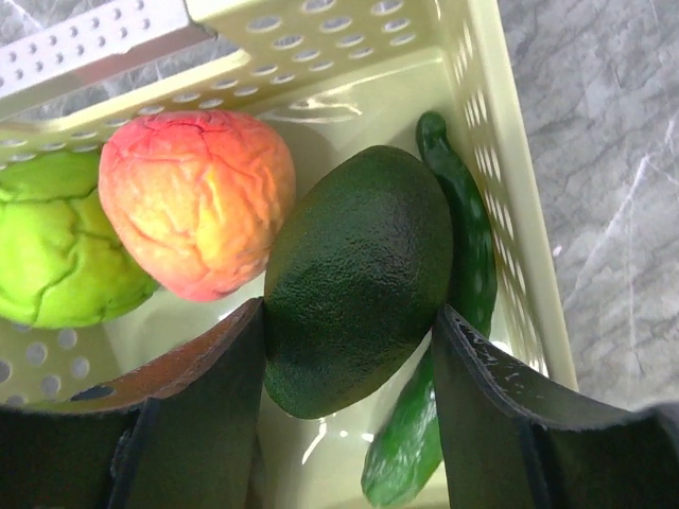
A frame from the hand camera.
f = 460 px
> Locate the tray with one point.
518,212
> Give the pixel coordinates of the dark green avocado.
359,265
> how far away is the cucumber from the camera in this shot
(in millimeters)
162 millimeters
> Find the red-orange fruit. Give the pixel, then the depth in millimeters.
194,202, 139 millimeters
